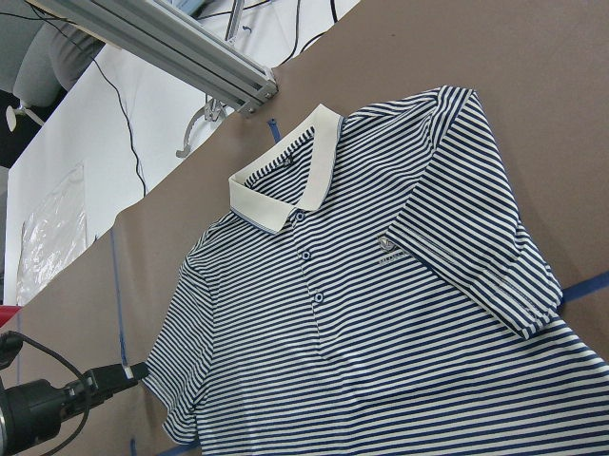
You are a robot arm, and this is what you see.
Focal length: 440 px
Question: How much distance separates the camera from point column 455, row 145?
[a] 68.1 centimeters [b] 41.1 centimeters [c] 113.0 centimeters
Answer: b

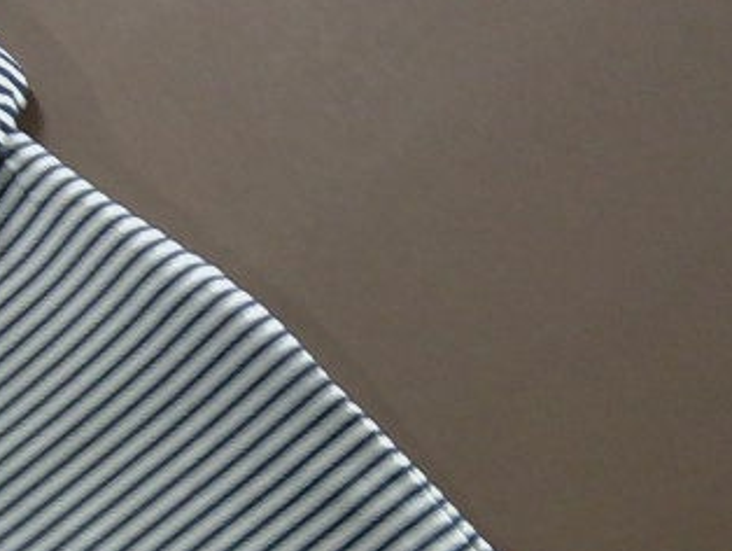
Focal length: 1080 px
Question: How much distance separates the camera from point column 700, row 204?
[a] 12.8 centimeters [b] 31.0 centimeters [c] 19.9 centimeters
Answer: b

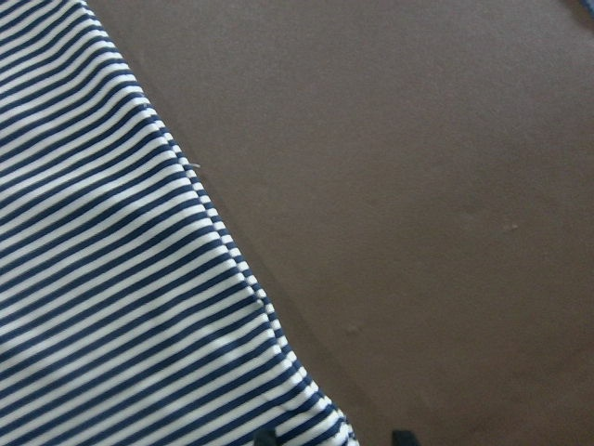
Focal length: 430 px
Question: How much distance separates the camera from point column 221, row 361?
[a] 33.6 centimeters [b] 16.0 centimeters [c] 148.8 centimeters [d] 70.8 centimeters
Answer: b

